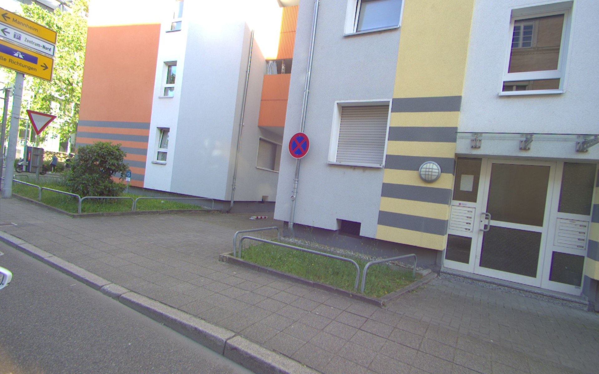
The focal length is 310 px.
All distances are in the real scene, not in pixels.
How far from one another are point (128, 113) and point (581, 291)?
54.3 ft

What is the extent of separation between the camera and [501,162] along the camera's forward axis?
18.6 feet

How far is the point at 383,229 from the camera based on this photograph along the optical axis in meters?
6.25

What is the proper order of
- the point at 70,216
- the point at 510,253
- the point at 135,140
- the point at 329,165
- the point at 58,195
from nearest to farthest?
the point at 510,253
the point at 329,165
the point at 70,216
the point at 58,195
the point at 135,140

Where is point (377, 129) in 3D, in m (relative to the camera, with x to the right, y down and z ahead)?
(1.66, -1.39, 6.73)

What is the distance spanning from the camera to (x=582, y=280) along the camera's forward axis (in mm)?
5036

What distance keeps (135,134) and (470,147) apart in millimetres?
13743

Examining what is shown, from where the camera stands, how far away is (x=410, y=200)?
601cm

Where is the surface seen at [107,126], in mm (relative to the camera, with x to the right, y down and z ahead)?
(-9456, -3237, 15016)

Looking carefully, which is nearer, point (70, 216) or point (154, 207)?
point (70, 216)

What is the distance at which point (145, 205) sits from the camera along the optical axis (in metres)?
10.0

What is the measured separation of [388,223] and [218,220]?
6.06m

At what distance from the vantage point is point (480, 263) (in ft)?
18.9

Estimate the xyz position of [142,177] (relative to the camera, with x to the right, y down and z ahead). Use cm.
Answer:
(-714, -77, 1386)

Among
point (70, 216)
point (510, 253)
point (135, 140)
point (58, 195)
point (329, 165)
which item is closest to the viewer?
point (510, 253)

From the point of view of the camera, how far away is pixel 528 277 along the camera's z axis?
5.40m

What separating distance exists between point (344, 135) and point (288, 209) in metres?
2.15

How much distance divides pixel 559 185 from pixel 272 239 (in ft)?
19.4

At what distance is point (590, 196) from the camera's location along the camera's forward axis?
5.08 meters

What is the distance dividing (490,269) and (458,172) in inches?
71.2

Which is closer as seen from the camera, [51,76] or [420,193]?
[420,193]

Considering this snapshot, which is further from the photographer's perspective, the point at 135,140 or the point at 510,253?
the point at 135,140

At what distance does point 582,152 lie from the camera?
4826mm
